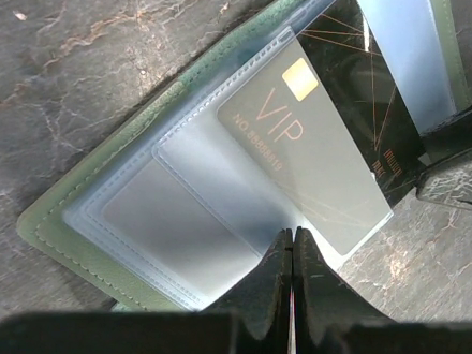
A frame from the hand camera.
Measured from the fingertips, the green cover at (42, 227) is 8 centimetres away.
